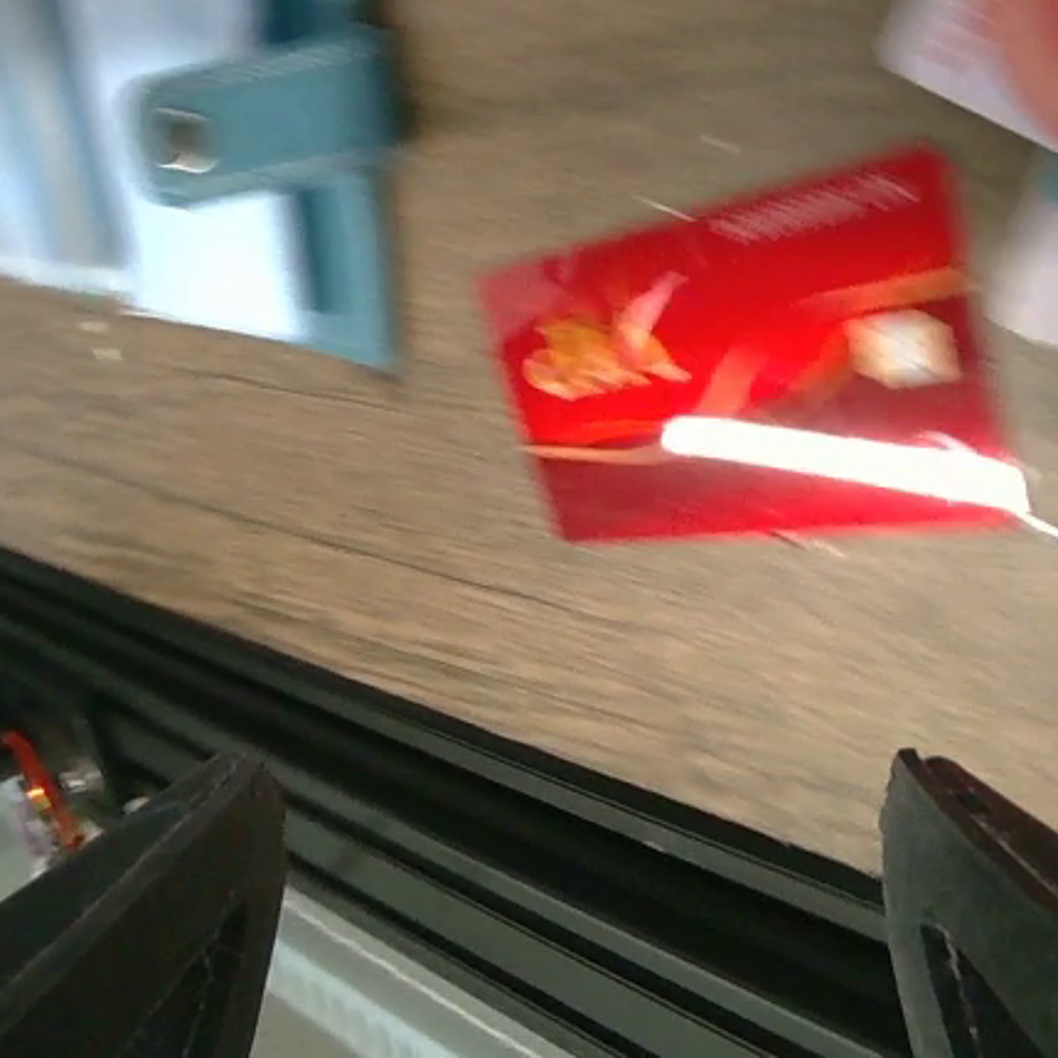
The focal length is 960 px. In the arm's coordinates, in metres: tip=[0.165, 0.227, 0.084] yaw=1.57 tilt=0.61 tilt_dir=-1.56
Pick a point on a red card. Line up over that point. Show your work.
Red card: at (756, 367)
Going straight down, the gripper lands at: (858, 521)
Gap right in the picture: about -0.019 m
Gap up in the picture: about 0.022 m
Picture right, in the arm's axes = (cos(yaw), sin(yaw)) = (cos(1.57), sin(1.57)) = (0.001, 1.000)
Picture up, in the arm's axes = (-sin(yaw), cos(yaw)) = (-1.000, 0.001)
Move = gap right * picture right + gap up * picture up = -0.019 * (0.001, 1.000) + 0.022 * (-1.000, 0.001) = (-0.022, -0.019) m
New position = tip + move = (0.165, 0.227) + (-0.022, -0.019) = (0.143, 0.208) m
Length of the move = sqrt((-0.022)^2 + (-0.019)^2) = 0.029 m
Lined up to begin with (within 0.02 m)? 0.029 >= 0.02, so no
